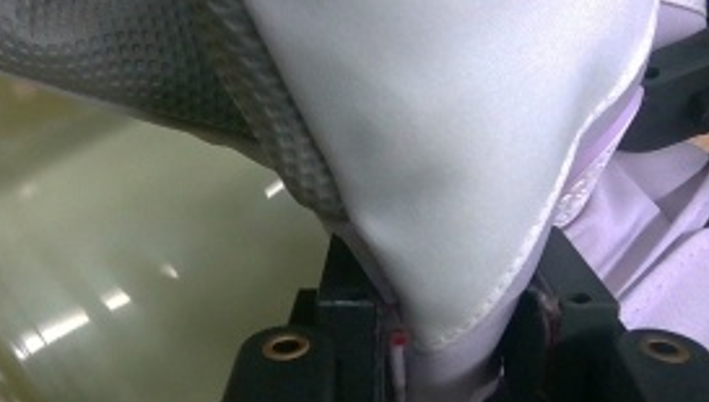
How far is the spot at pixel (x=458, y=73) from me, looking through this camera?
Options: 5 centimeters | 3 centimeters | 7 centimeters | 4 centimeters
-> 7 centimeters
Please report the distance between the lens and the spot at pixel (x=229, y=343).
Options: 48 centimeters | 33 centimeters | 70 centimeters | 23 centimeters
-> 23 centimeters
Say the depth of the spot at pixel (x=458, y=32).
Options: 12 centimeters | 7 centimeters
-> 7 centimeters
